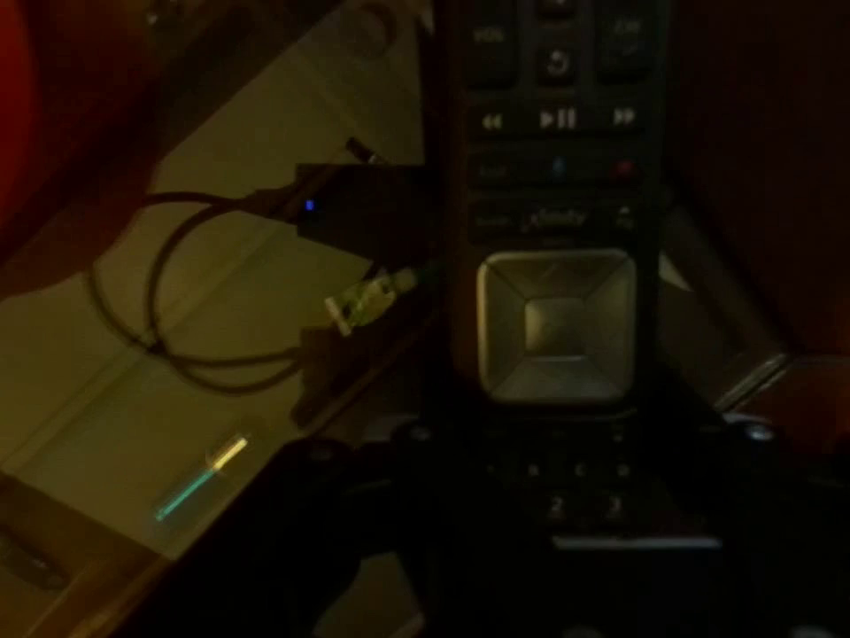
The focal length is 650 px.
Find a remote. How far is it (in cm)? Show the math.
Location: (552, 60)
Endpoints: (445, 206), (660, 206)
Apparent size = 660 - 445 = 215 px
Actual size ~ 4.5 cm
Depth = focal length * actual size / apparent size = 650 * 4.5 / 215 = 13.6 cm
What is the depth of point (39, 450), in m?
0.255
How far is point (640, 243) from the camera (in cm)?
13.9
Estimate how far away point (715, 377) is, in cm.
19.1
